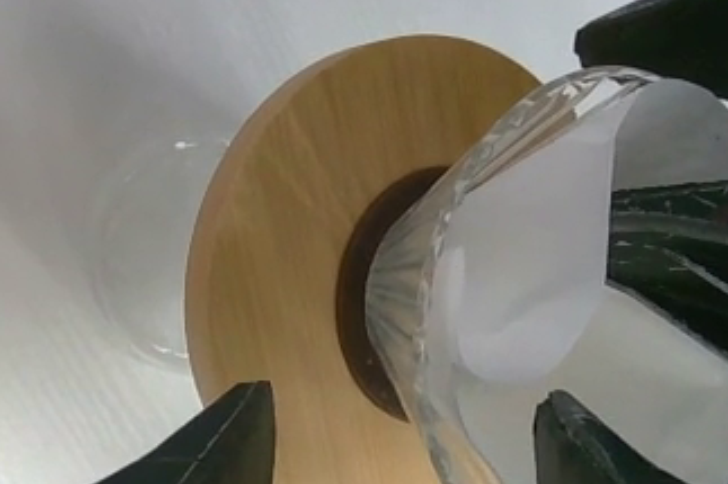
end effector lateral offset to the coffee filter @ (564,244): 1.0 in right
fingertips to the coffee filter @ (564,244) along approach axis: 0.6 in
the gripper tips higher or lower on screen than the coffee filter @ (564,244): lower
